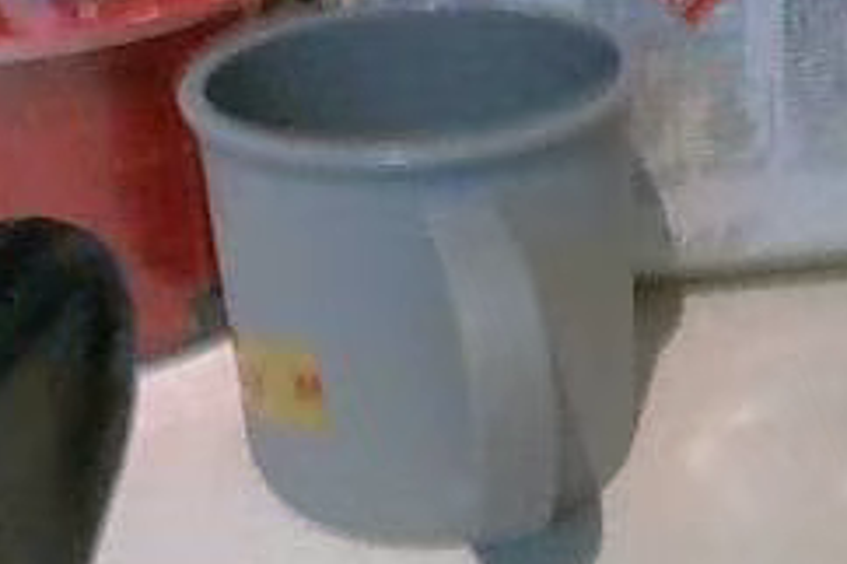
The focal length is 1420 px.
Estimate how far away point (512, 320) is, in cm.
20.9
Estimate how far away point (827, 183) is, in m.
0.31
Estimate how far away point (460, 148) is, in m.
0.22
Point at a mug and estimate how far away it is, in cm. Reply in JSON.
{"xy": [411, 264], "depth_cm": 22.8}
